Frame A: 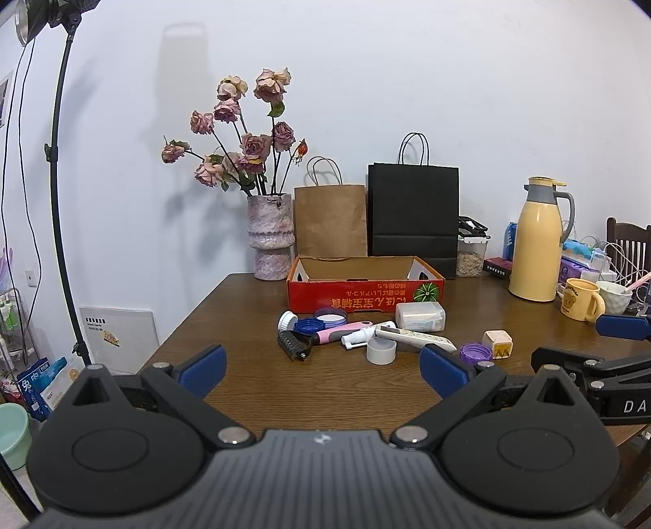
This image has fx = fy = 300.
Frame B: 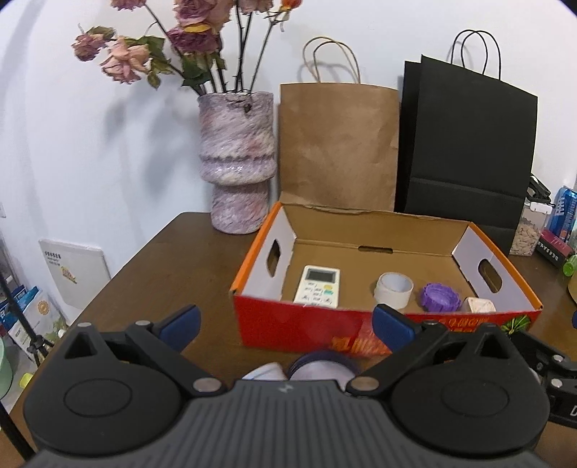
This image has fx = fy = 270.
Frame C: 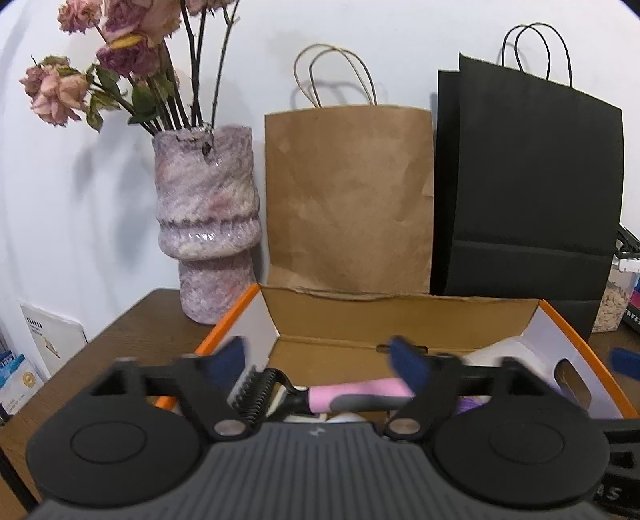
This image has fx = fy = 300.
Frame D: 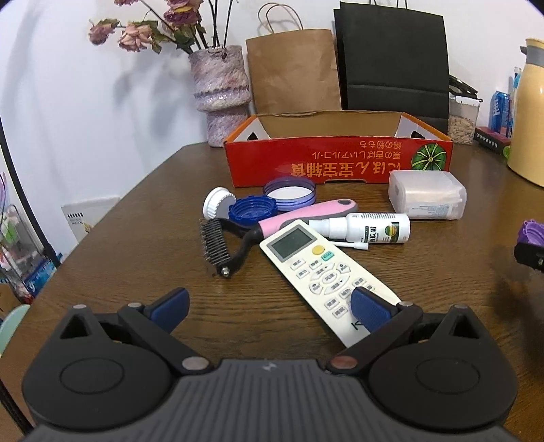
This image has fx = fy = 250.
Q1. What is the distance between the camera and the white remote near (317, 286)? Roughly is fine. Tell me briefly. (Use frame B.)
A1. Around 32 centimeters.

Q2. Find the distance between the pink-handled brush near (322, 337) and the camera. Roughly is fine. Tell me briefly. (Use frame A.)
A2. Depth: 50 centimeters.

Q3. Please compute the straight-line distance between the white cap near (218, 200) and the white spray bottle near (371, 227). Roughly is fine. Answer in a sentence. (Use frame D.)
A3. They're about 16 centimeters apart.

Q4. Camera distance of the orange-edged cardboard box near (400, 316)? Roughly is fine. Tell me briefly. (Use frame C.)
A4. 31 centimeters.

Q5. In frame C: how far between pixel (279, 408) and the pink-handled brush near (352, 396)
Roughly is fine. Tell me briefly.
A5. Just about 6 centimeters.

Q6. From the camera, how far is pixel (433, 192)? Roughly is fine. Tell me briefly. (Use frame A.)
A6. Looks like 80 centimeters.

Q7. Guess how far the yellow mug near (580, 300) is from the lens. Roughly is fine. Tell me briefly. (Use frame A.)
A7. Roughly 51 centimeters.

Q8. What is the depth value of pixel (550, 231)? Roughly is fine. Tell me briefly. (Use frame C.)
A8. 26 centimeters.

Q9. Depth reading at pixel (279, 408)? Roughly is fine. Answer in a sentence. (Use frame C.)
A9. The camera is 21 centimeters from pixel (279, 408).

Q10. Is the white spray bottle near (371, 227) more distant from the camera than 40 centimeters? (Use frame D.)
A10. no

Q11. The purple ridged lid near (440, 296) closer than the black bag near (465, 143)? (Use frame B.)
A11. yes

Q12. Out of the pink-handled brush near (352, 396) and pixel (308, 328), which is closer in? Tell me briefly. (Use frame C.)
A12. The pink-handled brush near (352, 396), it seems.

